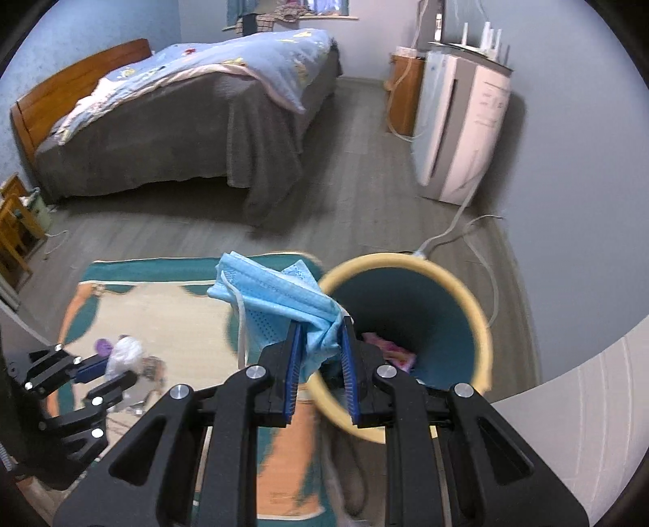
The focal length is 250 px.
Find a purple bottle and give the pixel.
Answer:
[104, 347]

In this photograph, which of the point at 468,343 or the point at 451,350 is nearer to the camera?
the point at 468,343

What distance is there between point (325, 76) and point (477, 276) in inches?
53.32

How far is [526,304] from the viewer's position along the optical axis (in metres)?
0.509

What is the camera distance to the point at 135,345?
149 mm

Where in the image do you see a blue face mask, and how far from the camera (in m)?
(276, 292), 0.115 m

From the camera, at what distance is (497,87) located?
1.563 ft

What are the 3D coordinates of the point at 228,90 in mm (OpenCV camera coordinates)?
(-244, -458, 502)

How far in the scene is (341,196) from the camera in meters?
0.876

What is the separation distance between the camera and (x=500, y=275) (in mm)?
642

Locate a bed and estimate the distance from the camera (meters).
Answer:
(183,122), 0.582 meters

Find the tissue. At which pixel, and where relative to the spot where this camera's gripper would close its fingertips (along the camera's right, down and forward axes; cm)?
(124, 353), offset (-15.5, 3.2, 1.1)

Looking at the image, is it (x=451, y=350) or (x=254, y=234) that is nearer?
(x=451, y=350)

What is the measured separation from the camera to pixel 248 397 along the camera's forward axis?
0.216ft

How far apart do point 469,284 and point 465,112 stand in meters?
0.548

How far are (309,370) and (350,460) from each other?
420 mm

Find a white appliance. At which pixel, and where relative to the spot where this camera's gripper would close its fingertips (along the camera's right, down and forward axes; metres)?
[463, 130], offset (0.467, -0.483, 0.508)

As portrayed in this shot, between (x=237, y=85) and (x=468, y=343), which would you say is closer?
(x=468, y=343)

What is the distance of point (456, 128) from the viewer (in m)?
0.643

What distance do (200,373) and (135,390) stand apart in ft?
0.367

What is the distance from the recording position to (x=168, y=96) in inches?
20.80

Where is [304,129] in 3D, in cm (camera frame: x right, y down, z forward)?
(-7.8, -61.2, 100.1)
